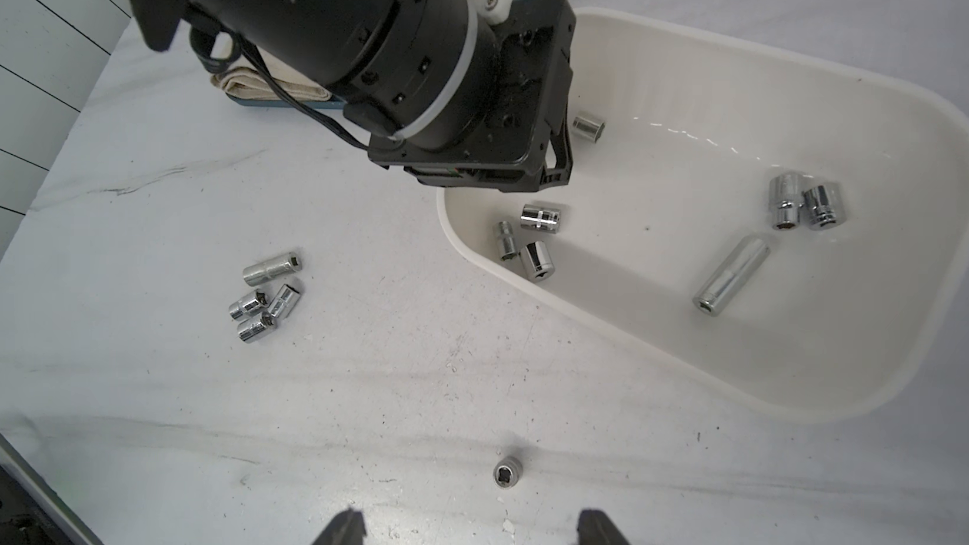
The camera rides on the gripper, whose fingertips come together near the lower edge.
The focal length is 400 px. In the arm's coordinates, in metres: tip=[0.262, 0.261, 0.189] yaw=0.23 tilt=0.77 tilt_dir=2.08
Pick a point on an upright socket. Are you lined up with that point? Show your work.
Upright socket: at (509, 473)
Where the gripper would land if it went straight down: (542, 464)
Offset right in the picture ≈ -0.018 m
Offset up in the picture ≈ -0.004 m
Picture right, in the arm's axes = (cos(yaw), sin(yaw)) = (cos(0.23), sin(0.23)) = (0.974, 0.228)
Picture up, in the arm's axes = (-sin(yaw), cos(yaw)) = (-0.228, 0.974)
Move = offset right * picture right + offset up * picture up = -0.018 * (0.974, 0.228) + (-0.004) * (-0.228, 0.974) = (-0.017, -0.008) m
Goal = tip + move = (0.262, 0.261) + (-0.017, -0.008) = (0.245, 0.253) m
Length of the move = sqrt((-0.017)^2 + (-0.008)^2) = 0.019 m
Lined up (within 0.02 m)? 0.019 < 0.02, so yes
